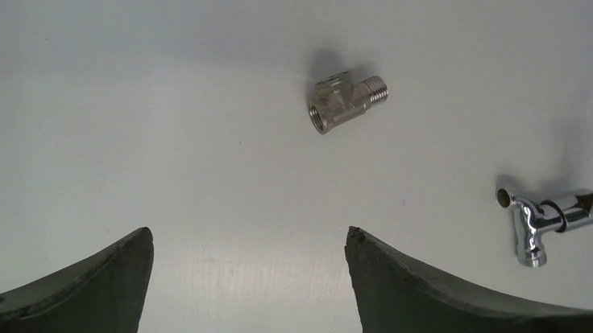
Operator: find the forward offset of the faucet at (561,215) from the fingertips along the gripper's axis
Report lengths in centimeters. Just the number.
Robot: 7.9
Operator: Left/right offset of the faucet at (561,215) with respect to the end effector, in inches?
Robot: 9.8 to the right
